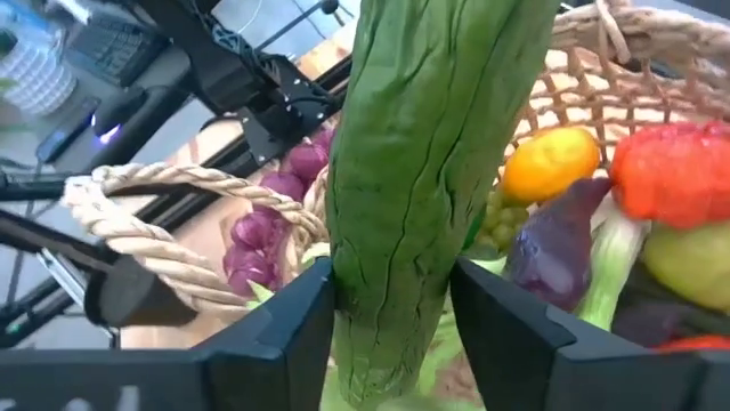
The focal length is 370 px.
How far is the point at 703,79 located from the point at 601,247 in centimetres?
11.0

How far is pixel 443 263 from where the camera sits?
92mm

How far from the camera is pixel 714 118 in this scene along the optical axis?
0.737 feet

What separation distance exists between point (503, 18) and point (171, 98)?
2.647 feet

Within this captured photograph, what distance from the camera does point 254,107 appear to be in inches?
20.45

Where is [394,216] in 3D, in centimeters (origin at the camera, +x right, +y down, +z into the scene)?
(0.7, 0.2, 8.2)

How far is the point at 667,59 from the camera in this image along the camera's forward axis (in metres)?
0.204

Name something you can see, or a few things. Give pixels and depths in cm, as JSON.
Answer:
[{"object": "green leek", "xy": [439, 148], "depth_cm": 7.3}]

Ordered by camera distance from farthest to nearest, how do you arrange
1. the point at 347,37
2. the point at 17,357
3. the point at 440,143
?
the point at 347,37 > the point at 440,143 > the point at 17,357

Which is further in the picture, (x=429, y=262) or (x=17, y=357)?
(x=429, y=262)

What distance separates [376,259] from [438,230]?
1.6cm

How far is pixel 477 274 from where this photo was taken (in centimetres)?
9.2

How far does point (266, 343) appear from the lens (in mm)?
59

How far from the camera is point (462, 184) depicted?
0.260 ft

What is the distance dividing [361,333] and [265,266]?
343 millimetres

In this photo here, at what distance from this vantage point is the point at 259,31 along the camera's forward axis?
2.496m

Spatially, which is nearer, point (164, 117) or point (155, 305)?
point (155, 305)

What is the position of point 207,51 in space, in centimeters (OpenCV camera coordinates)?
(-18.1, -18.2, 43.2)
